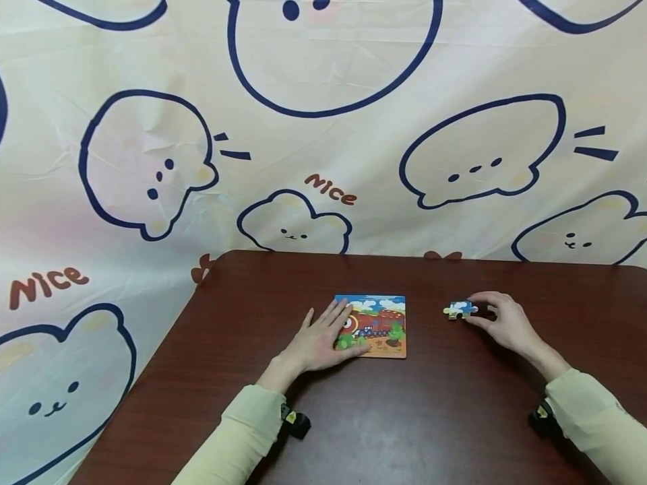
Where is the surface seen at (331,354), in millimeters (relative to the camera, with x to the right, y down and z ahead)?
(15, 208, 538)

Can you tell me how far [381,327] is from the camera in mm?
606

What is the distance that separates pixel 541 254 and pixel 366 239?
1.258 ft

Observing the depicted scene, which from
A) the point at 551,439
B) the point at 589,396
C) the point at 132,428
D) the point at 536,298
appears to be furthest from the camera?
the point at 536,298

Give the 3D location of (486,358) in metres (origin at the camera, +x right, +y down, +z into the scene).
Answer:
(0.286, 0.226, 0.537)

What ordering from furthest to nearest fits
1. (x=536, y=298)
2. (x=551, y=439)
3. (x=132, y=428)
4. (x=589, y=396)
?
(x=536, y=298) → (x=132, y=428) → (x=551, y=439) → (x=589, y=396)

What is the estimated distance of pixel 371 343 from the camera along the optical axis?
58.2cm

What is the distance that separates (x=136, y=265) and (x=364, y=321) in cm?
41.2

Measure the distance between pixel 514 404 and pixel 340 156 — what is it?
527 mm

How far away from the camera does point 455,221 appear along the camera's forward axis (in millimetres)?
653

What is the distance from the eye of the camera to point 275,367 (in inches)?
20.02

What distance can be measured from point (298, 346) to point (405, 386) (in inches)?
7.53

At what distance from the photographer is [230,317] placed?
677mm

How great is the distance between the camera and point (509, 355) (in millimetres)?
536

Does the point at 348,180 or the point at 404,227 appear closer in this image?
the point at 348,180

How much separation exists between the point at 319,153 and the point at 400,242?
0.961 feet

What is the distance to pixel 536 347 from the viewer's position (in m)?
0.448

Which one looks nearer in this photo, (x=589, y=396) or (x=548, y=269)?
(x=589, y=396)

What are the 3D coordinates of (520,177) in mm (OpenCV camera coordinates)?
(361, -132, 555)

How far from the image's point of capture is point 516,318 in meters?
0.487

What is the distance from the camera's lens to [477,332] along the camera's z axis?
57.4 centimetres

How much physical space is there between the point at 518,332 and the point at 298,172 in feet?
1.570

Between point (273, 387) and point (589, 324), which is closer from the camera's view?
point (273, 387)
